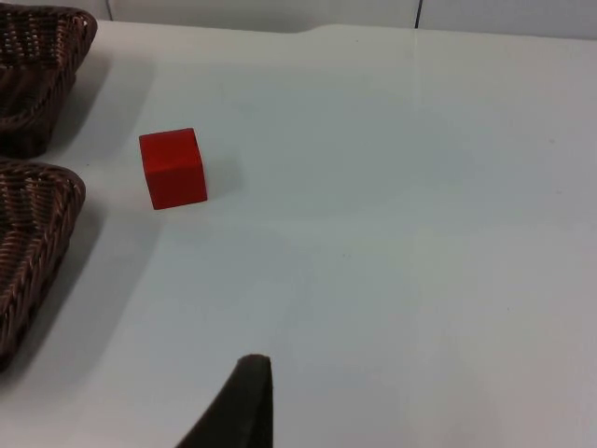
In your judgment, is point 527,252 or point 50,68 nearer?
point 527,252

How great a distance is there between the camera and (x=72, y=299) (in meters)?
0.453

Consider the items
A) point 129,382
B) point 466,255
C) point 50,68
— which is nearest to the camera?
point 129,382

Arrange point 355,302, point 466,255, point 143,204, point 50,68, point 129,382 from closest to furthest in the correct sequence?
point 129,382 → point 355,302 → point 466,255 → point 143,204 → point 50,68

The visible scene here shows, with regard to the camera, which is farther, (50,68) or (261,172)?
(50,68)

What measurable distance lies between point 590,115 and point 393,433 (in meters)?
0.428

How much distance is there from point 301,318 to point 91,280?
0.571 ft

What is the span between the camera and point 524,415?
1.297 feet

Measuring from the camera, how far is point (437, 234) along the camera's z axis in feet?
1.645

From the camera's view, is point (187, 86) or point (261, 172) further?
point (187, 86)

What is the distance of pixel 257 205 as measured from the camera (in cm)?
52.1

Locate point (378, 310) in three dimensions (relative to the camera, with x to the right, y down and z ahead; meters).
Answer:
(0.064, 0.056, 0.450)

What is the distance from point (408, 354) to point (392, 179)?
0.615 feet

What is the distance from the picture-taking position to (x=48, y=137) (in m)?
0.553

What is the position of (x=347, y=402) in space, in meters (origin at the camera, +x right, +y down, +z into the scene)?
(0.035, 0.114, 0.400)

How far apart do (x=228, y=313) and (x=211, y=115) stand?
0.249 metres

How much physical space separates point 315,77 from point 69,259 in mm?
338

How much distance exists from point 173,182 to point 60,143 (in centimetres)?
15.5

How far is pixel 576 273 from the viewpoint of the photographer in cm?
47.5

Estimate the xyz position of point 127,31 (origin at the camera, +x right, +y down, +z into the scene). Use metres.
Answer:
(-0.209, -0.257, 0.705)

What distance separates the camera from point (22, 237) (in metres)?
0.476

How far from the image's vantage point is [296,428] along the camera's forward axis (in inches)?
15.26

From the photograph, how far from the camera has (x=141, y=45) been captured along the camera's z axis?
68.8 centimetres
